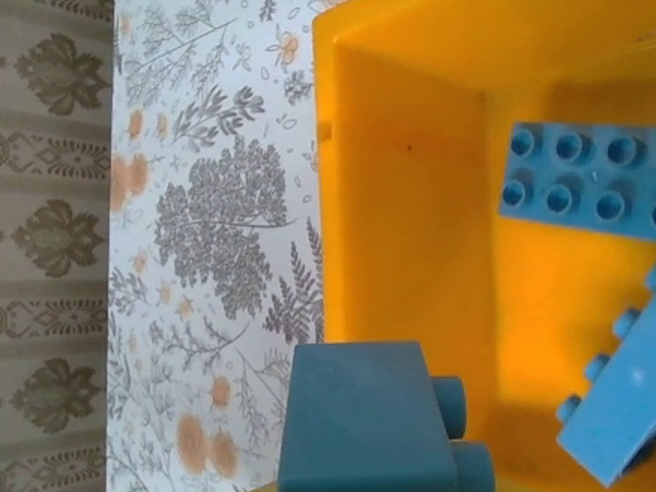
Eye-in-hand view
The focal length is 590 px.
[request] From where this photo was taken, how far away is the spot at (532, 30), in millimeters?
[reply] 165 millimeters
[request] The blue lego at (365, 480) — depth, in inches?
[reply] 2.4 inches
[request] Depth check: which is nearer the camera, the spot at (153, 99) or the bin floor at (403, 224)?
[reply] The bin floor at (403, 224)
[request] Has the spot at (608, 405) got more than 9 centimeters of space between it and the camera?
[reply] Yes
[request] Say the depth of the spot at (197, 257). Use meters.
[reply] 0.391 meters
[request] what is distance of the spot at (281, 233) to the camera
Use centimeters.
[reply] 32.3 centimeters
